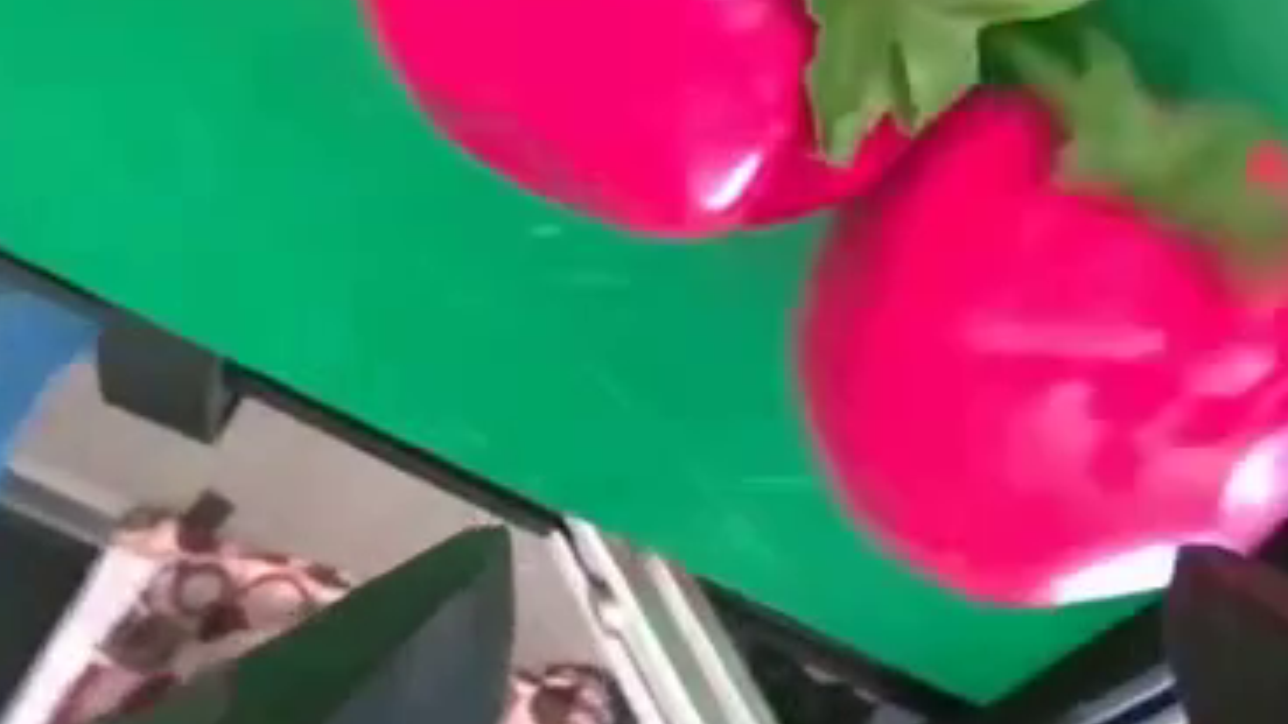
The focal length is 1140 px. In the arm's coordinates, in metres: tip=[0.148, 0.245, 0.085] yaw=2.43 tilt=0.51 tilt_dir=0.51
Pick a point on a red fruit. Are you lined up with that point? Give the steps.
Red fruit: pixel (1072, 393)
Spot straight below the gripper: (879, 389)
Gap right in the picture ~ 0.020 m
Gap up in the picture ~ 0.006 m
Picture right, in the arm's axes = (cos(yaw), sin(yaw)) = (cos(2.43), sin(2.43)) = (-0.757, 0.653)
Picture up, in the arm's axes = (-sin(yaw), cos(yaw)) = (-0.653, -0.757)
Move = gap right * picture right + gap up * picture up = 0.020 * (-0.757, 0.653) + 0.006 * (-0.653, -0.757) = (-0.019, 0.009) m
Target = tip + move = (0.148, 0.245) + (-0.019, 0.009) = (0.129, 0.254) m
Distance to move = sqrt((-0.019)**2 + 0.009**2) = 0.021 m
Lined up (within 0.02 m)? 0.021 >= 0.02, so no
